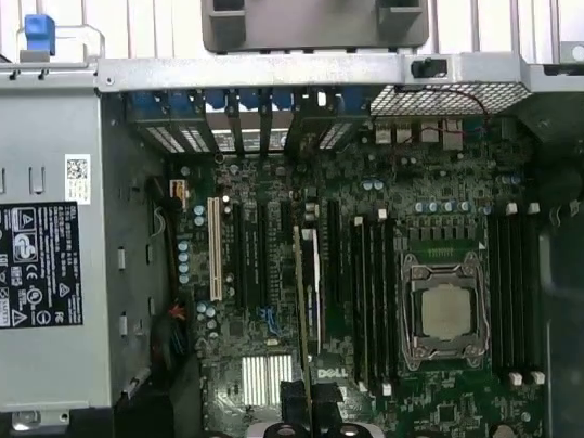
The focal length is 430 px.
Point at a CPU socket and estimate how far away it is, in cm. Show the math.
Location: (443, 305)
Edge pixels: (443, 264), (446, 359)
Size in the image = √((446 - 443)² + (359 - 264)²) = 95 px
True size ≈ 8.3 cm
Depth = focal length · true size / size in the image = 430 · 8.3 / 95 = 37.6 cm
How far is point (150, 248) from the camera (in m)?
0.314
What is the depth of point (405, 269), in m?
0.377
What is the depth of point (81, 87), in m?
0.216
